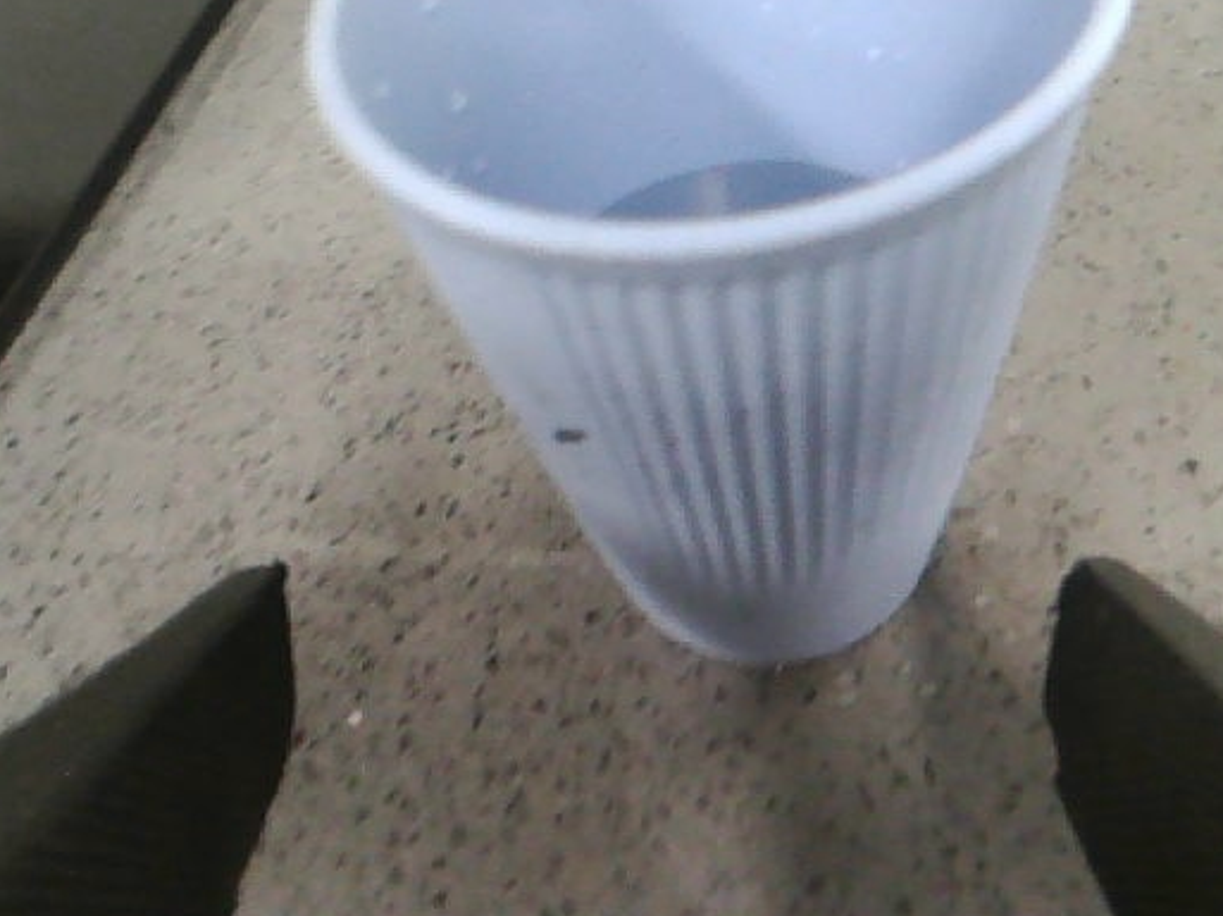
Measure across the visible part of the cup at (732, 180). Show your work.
Actual size ≈ 7.9 cm
Opposite edges: (311, 27), (1023, 287)
Size in pixels = √((1023 - 311)² + (287 - 27)²) = 758 px
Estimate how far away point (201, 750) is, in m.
0.090
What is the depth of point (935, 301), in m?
0.111
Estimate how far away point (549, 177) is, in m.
0.167
